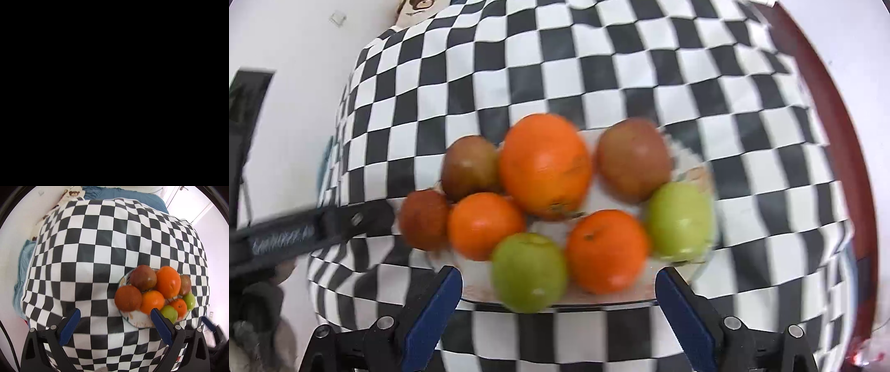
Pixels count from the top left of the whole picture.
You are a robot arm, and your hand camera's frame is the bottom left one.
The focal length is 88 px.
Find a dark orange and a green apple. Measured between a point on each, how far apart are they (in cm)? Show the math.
Dark orange: at (128, 298), depth ≈ 16.0 cm
Green apple: at (169, 314), depth ≈ 15.7 cm
Offset in the image plane ≈ 10.3 cm
Depth offset = 16.0 - 15.7 = 0.3 cm
Straight-line distance = √(offset in the image plane² + depth offset²) = √(10.3² + 0.3²) = 10.3 cm
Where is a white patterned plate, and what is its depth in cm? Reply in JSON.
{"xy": [139, 320], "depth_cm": 19.8}
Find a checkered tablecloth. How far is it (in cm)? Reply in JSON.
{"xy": [91, 246], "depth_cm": 18.3}
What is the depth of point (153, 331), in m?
0.196
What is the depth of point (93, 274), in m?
0.188
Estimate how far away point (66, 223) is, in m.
0.163
